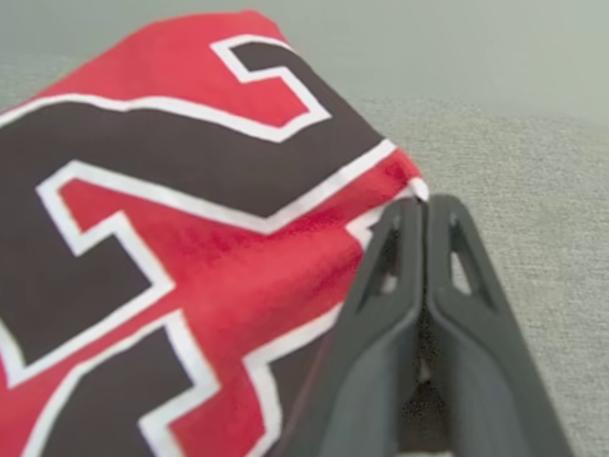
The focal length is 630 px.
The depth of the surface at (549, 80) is 599 millimeters.
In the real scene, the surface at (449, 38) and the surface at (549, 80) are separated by 124 millimeters, point to point.
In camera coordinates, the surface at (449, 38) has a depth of 559 millimeters.
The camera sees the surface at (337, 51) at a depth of 572 millimeters.
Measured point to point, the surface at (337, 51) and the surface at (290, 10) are 61 millimeters apart.
